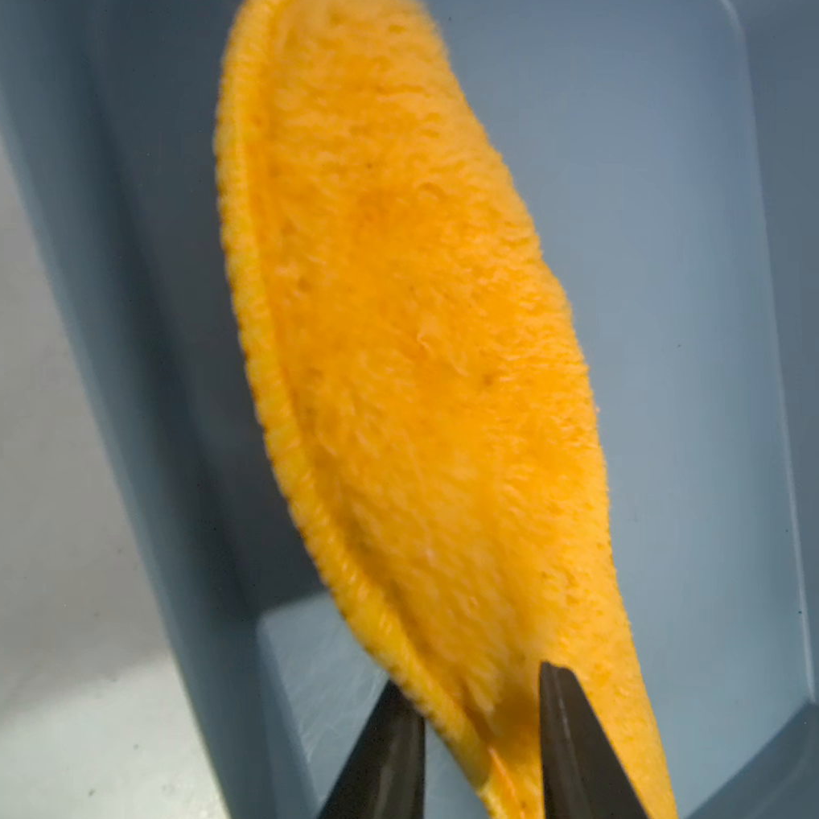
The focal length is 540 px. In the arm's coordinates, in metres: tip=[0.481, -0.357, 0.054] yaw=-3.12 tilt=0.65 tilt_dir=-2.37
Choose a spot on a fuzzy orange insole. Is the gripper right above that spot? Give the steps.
Fuzzy orange insole: at (417, 368)
Spot straight below the gripper: (462, 691)
Error right in the picture ≈ -0.006 m
Error up in the picture ≈ 0.053 m
Picture right, in the arm's axes = (cos(yaw), sin(yaw)) = (cos(-3.12), sin(-3.12)) = (-1.000, -0.022)
Picture up, in the arm's axes = (-sin(yaw), cos(yaw)) = (0.022, -1.000)
Move = error right × picture right + error up × picture up = -0.006 × (-1.000, -0.022) + 0.053 × (0.022, -1.000) = (0.007, -0.053) m
New position = tip + move = (0.481, -0.357) + (0.007, -0.053) = (0.488, -0.410) m
Distance to move = √(0.007² + (-0.053)²) = 0.053 m
Lined up (within 0.02 m)? 0.053 ≥ 0.02, so no
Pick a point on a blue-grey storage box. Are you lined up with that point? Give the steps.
Blue-grey storage box: at (680, 47)
Spot straight below the gripper: (462, 691)
Error right in the picture ≈ 0.081 m
Error up in the picture ≈ 0.134 m
Picture right, in the arm's axes = (cos(yaw), sin(yaw)) = (cos(-3.12), sin(-3.12)) = (-1.000, -0.022)
Picture up, in the arm's axes = (-sin(yaw), cos(yaw)) = (0.022, -1.000)
Move = error right × picture right + error up × picture up = 0.081 × (-1.000, -0.022) + 0.134 × (0.022, -1.000) = (-0.078, -0.136) m
New position = tip + move = (0.481, -0.357) + (-0.078, -0.136) = (0.403, -0.493) m
Distance to move = √((-0.078)² + (-0.136)²) = 0.157 m
Lined up (within 0.02 m)? 0.157 ≥ 0.02, so no
